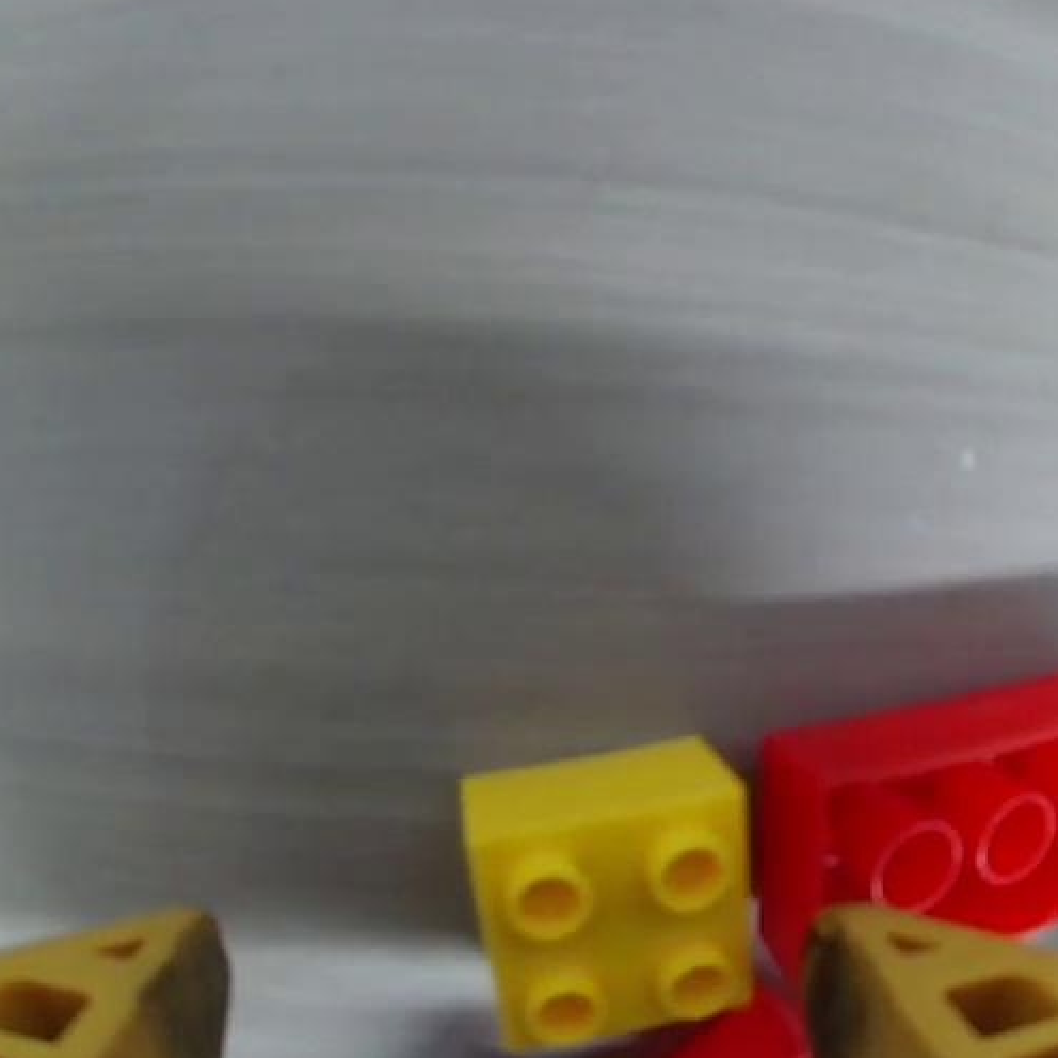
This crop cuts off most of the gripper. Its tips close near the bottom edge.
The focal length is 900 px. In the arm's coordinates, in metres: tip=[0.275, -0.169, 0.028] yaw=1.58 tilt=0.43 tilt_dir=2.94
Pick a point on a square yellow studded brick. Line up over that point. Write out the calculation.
Square yellow studded brick: at (606, 860)
Where the gripper would land: (520, 953)
Error right in the image ≈ 0.010 m
Error up in the image ≈ 0.012 m
Image right, in the arm's axes = (cos(yaw), sin(yaw)) = (cos(1.58), sin(1.58)) = (-0.009, 1.000)
Image up, in the arm's axes = (-sin(yaw), cos(yaw)) = (-1.000, -0.009)
Move = error right · image right + error up · image up = 0.010 · (-0.009, 1.000) + 0.012 · (-1.000, -0.009) = (-0.012, 0.010) m
Goal = tip + move = (0.275, -0.169) + (-0.012, 0.010) = (0.263, -0.159) m
Length of the move = √((-0.012)² + 0.010²) = 0.016 m
Lined up already (within 0.02 m)? 0.016 < 0.02, so yes
